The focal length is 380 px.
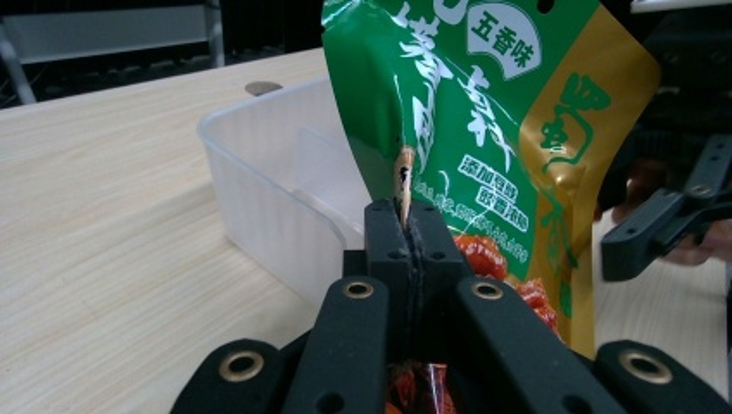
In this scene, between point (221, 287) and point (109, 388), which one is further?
point (221, 287)

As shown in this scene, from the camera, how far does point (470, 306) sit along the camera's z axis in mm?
66

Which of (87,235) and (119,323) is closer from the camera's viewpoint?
(119,323)

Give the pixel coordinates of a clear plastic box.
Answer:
(278, 173)

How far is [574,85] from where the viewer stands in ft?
0.536

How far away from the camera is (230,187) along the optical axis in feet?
0.733

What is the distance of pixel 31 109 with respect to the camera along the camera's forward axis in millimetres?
362

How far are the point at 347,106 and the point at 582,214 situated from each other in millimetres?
127

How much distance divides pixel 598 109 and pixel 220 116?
0.208 meters

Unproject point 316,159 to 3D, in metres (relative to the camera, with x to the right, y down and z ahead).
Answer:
(-0.040, -0.038, 0.302)

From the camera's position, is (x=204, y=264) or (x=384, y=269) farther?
(x=204, y=264)

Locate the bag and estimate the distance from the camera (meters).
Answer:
[484,112], 0.150 meters

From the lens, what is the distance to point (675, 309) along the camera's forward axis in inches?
11.72

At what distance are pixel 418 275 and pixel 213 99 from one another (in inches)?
16.92

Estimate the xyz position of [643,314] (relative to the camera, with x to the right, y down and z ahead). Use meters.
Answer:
(0.214, 0.083, 0.288)

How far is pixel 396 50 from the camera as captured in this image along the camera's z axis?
12.3 centimetres

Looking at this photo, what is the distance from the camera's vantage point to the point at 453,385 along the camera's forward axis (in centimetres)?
7.2

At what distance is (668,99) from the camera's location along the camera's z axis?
19.5 centimetres

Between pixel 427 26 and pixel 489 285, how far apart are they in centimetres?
11.4
